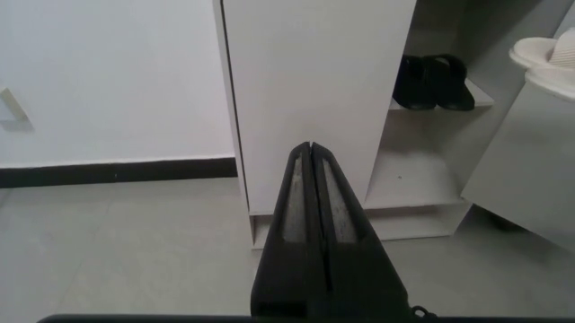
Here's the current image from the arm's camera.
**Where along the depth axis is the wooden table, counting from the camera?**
no wooden table in view

**Judge whether pixel (x=341, y=135) lies more than 100 centimeters away from the camera. Yes or no?**
no

**Give a pixel on the black slippers, and its distance along the optical axis in cm.**
(x=436, y=82), 58.6 centimeters

